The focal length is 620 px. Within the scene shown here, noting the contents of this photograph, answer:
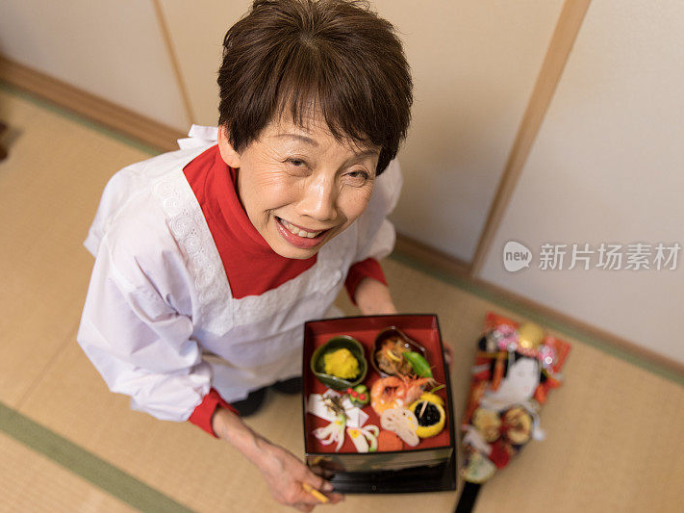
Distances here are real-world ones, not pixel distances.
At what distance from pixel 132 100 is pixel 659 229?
5.28 ft

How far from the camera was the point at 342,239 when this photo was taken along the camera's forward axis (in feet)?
3.77

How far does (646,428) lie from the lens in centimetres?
172

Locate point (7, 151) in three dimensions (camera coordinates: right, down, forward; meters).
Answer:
(-1.15, -0.36, 2.11)

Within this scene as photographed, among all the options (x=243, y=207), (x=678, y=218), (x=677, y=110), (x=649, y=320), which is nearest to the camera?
(x=243, y=207)

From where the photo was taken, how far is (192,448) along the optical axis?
1.67 meters

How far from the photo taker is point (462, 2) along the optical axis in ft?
3.79

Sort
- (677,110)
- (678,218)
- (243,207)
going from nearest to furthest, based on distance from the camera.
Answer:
(243,207) → (677,110) → (678,218)

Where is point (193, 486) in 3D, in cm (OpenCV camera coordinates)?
(-39, 61, 163)

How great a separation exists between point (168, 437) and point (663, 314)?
1.36 m

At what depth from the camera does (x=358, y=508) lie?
1.61 m

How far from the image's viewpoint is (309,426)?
1023 millimetres

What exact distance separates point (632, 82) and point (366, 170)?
24.2 inches

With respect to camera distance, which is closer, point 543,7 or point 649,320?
point 543,7

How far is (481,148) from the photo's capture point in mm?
1455

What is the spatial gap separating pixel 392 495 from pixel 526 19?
1183 millimetres

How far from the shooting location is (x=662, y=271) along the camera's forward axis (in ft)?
4.95

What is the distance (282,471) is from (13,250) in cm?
129

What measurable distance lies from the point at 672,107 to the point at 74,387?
5.32 ft

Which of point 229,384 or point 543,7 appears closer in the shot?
point 543,7

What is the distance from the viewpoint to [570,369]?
1.80m

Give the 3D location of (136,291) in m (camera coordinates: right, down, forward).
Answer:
(-0.31, 0.05, 0.93)

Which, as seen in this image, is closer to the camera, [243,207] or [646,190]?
[243,207]
